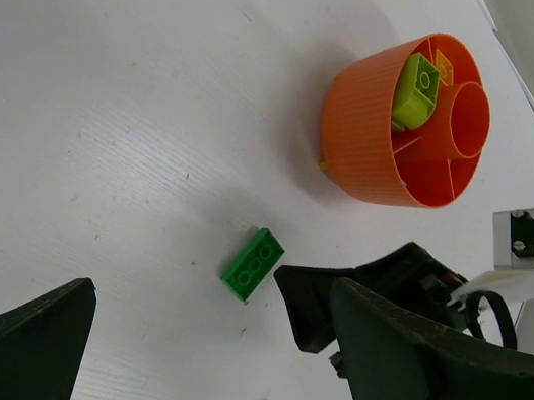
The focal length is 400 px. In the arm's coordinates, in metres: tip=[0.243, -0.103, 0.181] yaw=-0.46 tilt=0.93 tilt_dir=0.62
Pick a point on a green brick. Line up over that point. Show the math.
Green brick: at (244, 275)
Where the gripper would land: (93, 245)
Offset right in the picture ≈ 0.132 m
Offset up in the picture ≈ -0.037 m
Picture right, in the arm's axes = (cos(yaw), sin(yaw)) = (cos(-0.46), sin(-0.46)) = (0.896, -0.444)
Picture up, in the arm's axes = (-sin(yaw), cos(yaw)) = (0.444, 0.896)
Move = offset right × picture right + offset up × picture up = 0.132 × (0.896, -0.444) + (-0.037) × (0.444, 0.896) = (0.102, -0.092) m
Goal = tip + move = (0.243, -0.103) + (0.102, -0.092) = (0.345, -0.195) m
Length of the move = √(0.102² + (-0.092)²) = 0.137 m
Lined up to begin with (within 0.02 m)? 0.137 ≥ 0.02, so no
